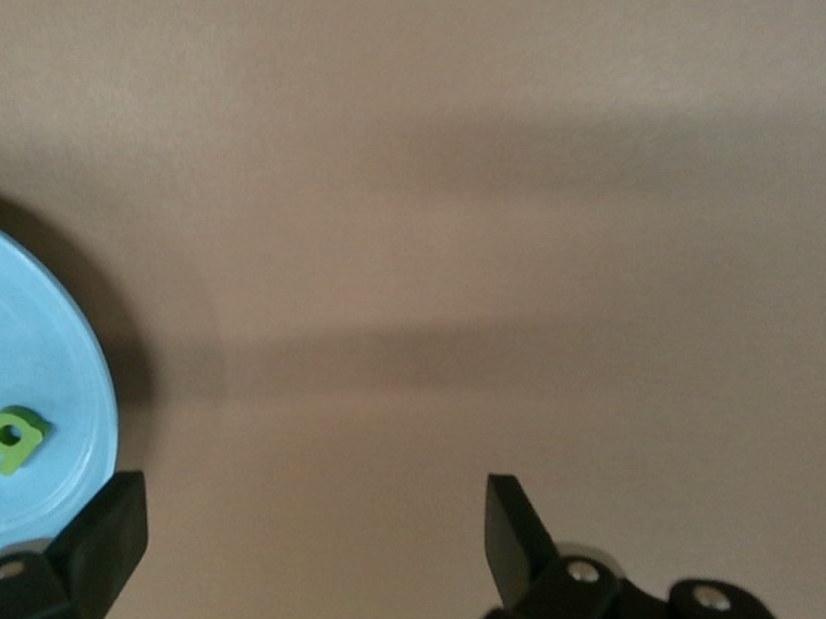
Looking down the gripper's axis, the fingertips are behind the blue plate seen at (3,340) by 10.2 centimetres.
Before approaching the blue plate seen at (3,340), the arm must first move 15.0 centimetres to the left and 2.9 centimetres up.
